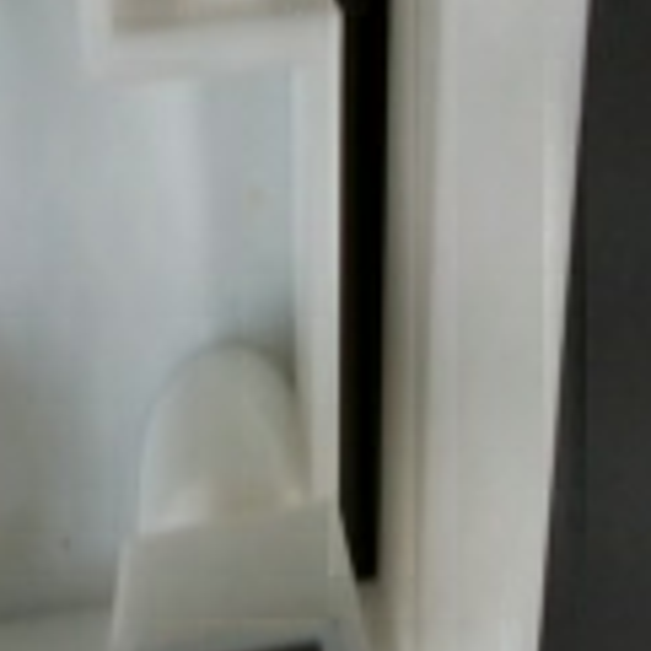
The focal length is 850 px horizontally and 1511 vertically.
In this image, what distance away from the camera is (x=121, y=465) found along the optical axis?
6.11 inches

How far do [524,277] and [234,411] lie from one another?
0.156ft

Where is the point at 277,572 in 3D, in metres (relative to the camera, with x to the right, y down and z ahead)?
(-0.006, 0.018, 0.110)

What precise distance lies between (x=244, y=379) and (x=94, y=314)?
0.091 feet

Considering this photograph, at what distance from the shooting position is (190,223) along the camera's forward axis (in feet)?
0.483

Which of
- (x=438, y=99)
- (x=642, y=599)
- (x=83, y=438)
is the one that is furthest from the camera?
(x=642, y=599)

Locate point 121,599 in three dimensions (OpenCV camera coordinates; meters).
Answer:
(-0.027, 0.020, 0.110)

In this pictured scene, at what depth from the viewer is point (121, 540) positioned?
159mm

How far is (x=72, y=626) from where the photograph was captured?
0.516 feet

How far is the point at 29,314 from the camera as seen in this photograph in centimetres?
14.6

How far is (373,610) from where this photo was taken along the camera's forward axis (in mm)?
163

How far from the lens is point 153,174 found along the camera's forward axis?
144mm

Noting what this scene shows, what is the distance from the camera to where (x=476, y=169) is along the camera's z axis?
12.6 centimetres

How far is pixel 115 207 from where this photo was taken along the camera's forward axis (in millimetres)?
144

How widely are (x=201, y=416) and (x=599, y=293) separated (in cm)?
7.7

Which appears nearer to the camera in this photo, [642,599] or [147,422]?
[147,422]

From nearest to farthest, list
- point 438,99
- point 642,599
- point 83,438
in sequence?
point 438,99, point 83,438, point 642,599

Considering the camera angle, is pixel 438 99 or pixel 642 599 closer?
pixel 438 99

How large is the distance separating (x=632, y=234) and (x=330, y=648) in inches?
3.58

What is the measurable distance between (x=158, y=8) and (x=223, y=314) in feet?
0.136

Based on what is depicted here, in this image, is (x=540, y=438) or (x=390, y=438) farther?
(x=390, y=438)

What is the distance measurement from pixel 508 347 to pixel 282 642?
0.049 metres

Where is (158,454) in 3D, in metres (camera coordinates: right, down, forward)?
(-0.029, 0.013, 0.144)
